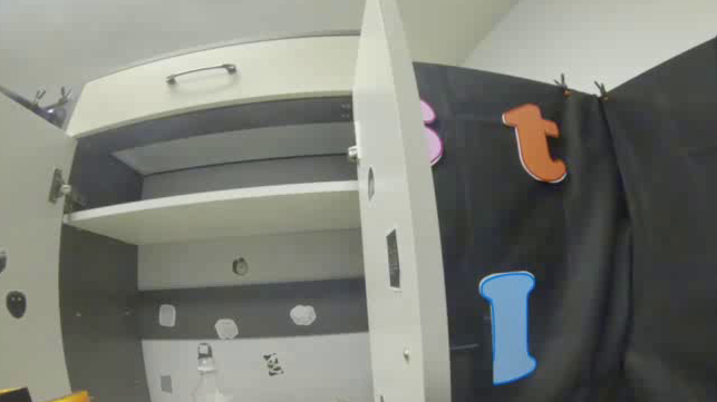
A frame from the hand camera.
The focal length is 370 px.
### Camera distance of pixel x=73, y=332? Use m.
0.400 m

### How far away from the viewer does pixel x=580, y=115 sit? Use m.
0.976 m

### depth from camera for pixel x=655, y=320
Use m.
0.680 m

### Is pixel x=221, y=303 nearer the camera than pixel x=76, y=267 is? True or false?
False

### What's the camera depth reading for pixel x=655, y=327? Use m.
0.671 m

